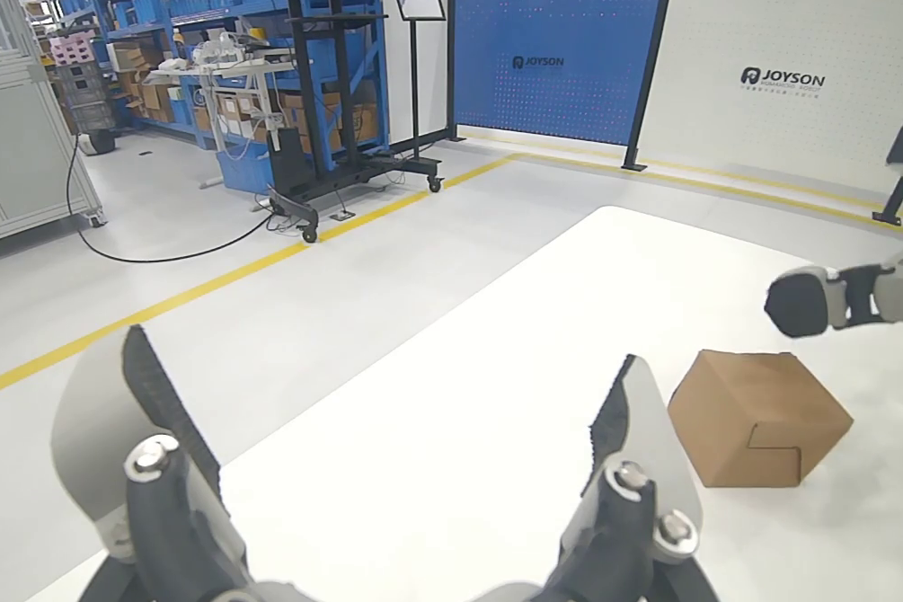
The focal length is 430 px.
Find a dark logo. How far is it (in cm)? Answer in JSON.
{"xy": [519, 62], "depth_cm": 303.8}
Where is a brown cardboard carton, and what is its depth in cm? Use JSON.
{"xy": [751, 418], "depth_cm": 29.3}
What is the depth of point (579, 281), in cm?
59.2
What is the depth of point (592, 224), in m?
0.743
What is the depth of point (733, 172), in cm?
267.0
